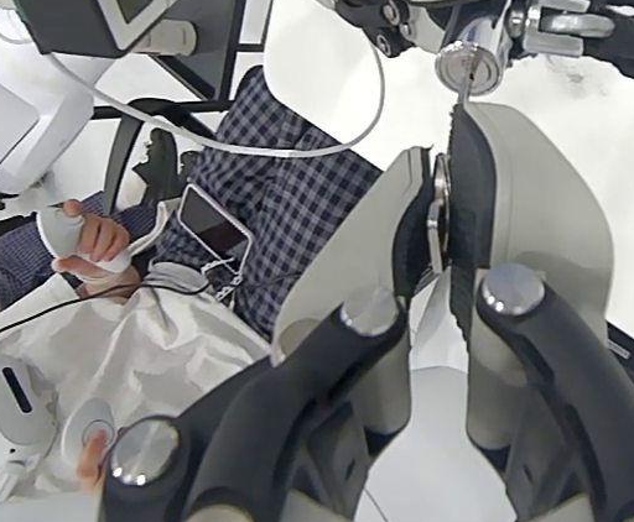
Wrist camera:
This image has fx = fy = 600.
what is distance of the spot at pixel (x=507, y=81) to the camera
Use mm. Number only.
496
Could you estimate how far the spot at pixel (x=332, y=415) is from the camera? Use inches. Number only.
3.2
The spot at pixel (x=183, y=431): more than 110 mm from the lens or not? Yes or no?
no
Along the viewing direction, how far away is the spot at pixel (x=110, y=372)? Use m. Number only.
0.850
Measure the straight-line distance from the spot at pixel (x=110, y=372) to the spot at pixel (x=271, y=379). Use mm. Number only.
815
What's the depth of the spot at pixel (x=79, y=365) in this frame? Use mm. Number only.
849
